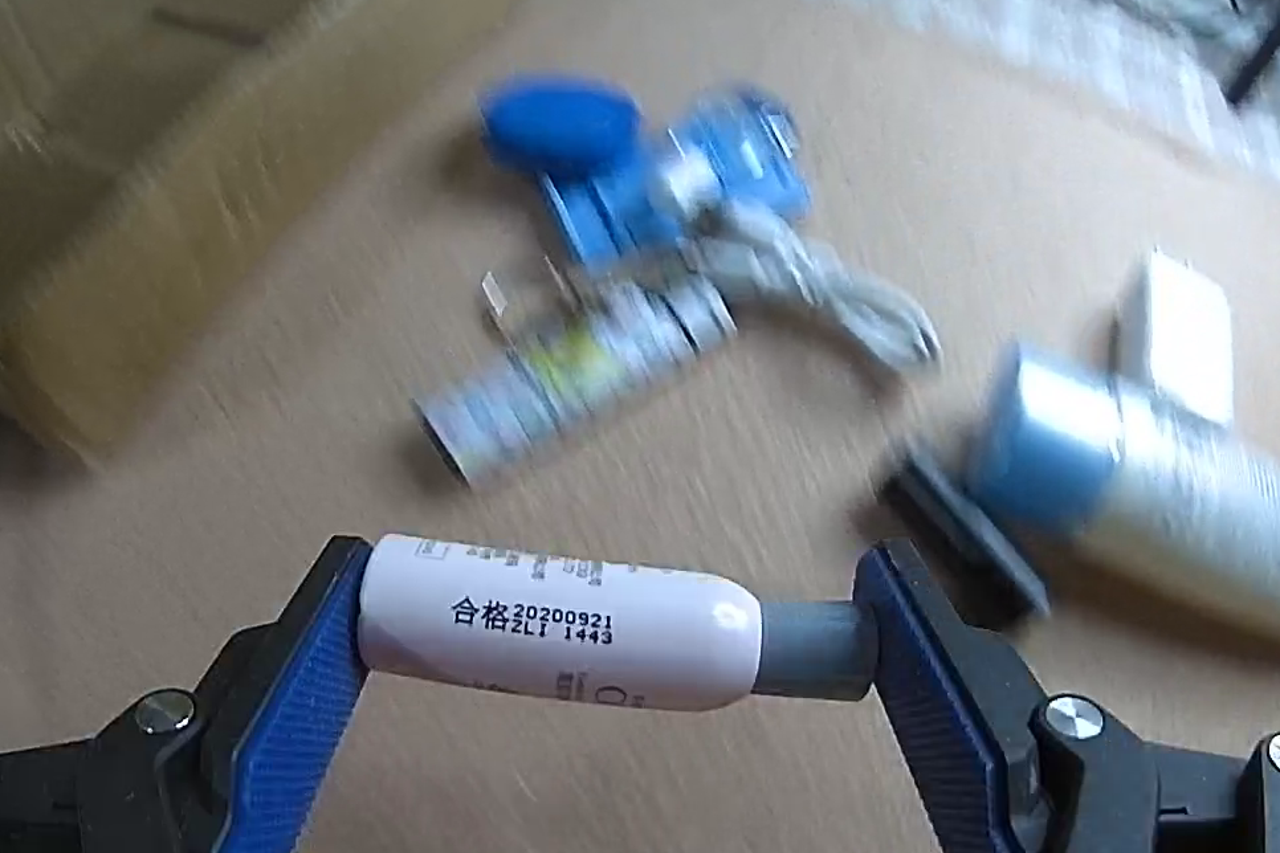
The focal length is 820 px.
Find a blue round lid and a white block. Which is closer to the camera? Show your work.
Blue round lid: at (554, 117), depth ≈ 24.0 cm
White block: at (1189, 343), depth ≈ 19.0 cm
Depths: 19.0 < 24.0
Answer: white block
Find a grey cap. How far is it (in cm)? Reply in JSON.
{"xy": [814, 651], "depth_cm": 9.8}
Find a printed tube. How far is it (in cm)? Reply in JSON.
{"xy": [573, 375], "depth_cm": 19.7}
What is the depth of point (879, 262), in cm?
23.3
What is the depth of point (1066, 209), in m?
0.250
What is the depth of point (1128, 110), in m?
0.288
